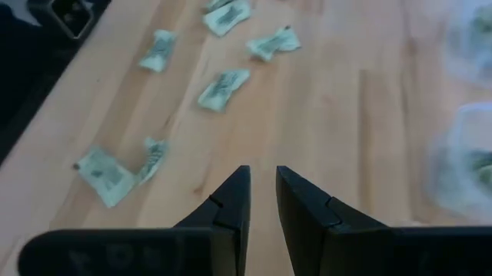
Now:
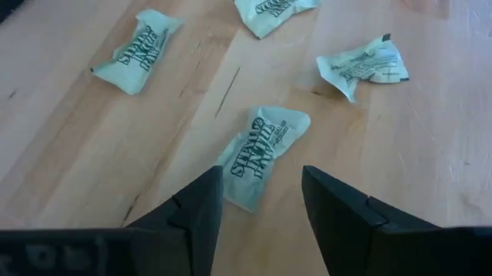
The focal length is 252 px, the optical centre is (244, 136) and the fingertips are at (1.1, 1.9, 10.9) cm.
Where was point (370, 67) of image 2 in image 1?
[278, 43]
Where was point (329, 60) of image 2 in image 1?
[256, 43]
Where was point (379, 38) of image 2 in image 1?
[283, 28]
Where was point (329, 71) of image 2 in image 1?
[256, 48]
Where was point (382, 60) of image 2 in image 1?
[285, 38]
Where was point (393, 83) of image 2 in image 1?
[291, 51]
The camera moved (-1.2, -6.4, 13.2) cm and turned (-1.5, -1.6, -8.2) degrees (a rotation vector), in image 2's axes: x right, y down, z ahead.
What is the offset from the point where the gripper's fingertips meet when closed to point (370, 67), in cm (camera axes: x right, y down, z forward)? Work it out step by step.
Same point in image 1: (278, 43)
Lens distortion: small
Without the rotation = (278, 43) rotated by (1.5, 1.6, 8.2) degrees = (299, 41)
Disparity in x = 299 - 370 = -71 px
Pixels from centre = 299 - 244 = 55 px
Depth = (focal length · move right - pixels from centre · move ahead) / disparity = (252 · (-1.2) - 55 · 13.2) / (-71) = (-302.4 - 726) / (-71) = -1028.4 / (-71) = 14.5 cm
Right of the camera = (x - centre x) · depth / focal length = (370 - 244) · 14.5 / 252 = 7.2 cm
Down from the camera = (y - centre y) · depth / focal length = (67 - 136) · 14.5 / 252 = -4.0 cm
Offset = (right, down, depth) - fingertips = (7.2, -4.0, 14.5) - (1.1, 1.9, 10.9) = (6.1, -5.9, 3.6) cm
If I closed now, would that point be between the fingertips? no
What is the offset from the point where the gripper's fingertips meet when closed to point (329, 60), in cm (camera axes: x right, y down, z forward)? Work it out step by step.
Same point in image 1: (256, 43)
Lens distortion: small
Without the rotation = (256, 43) rotated by (1.5, 1.6, 8.2) degrees = (277, 38)
Disparity in x = 277 - 329 = -52 px
Pixels from centre = 277 - 244 = 33 px
Depth = (focal length · move right - pixels from centre · move ahead) / disparity = (252 · (-1.2) - 33 · 13.2) / (-52) = (-302.4 - 435.6) / (-52) = -738 / (-52) = 14.2 cm
Right of the camera = (x - centre x) · depth / focal length = (329 - 244) · 14.2 / 252 = 4.8 cm
Down from the camera = (y - centre y) · depth / focal length = (60 - 136) · 14.2 / 252 = -4.3 cm
Offset = (right, down, depth) - fingertips = (4.8, -4.3, 14.2) - (1.1, 1.9, 10.9) = (3.7, -6.2, 3.3) cm
If I closed now, would that point be between the fingertips? no
